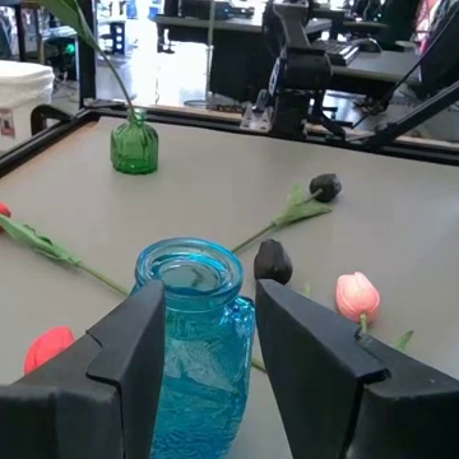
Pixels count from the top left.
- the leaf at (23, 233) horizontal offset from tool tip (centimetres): 15.6 to the left
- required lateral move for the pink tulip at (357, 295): right
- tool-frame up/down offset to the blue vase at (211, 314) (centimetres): 3.2 down
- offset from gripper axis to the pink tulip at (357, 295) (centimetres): 13.9 to the right; 10.6 down
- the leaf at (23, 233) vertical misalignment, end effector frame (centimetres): 8.2 down
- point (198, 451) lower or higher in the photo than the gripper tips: lower
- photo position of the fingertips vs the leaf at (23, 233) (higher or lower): lower
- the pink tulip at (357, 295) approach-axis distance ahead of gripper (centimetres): 20.1
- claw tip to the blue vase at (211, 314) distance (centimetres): 5.8
